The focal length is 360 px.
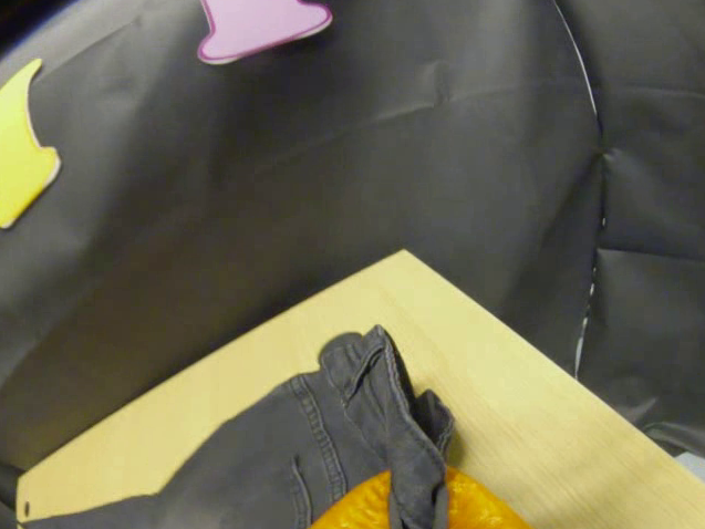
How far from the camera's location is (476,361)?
0.792 feet

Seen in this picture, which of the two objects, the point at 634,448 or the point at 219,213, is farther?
the point at 219,213

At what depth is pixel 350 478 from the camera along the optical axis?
19.1 cm

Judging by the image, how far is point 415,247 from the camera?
0.502 metres

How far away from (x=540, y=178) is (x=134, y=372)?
696 millimetres

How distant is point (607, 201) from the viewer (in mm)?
517

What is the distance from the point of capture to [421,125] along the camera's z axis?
43.7 cm

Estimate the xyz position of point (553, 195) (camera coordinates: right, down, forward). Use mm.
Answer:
(305, -137, 484)

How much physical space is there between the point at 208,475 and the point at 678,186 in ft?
2.529

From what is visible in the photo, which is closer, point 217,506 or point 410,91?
point 217,506

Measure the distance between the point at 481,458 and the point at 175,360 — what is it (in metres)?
0.452

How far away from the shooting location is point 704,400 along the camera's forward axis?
17.17 inches

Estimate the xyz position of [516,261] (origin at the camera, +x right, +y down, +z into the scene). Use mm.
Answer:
(255, -12, 517)

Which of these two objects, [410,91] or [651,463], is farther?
[410,91]

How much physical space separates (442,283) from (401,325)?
0.249 feet

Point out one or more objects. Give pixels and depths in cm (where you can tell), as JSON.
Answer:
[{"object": "table", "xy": [590, 469], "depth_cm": 12.3}, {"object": "waist", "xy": [397, 416]}, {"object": "jeans", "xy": [237, 493], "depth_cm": 21.4}]

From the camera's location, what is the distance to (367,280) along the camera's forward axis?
1.464 feet

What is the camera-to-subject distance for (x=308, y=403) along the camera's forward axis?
0.909 feet
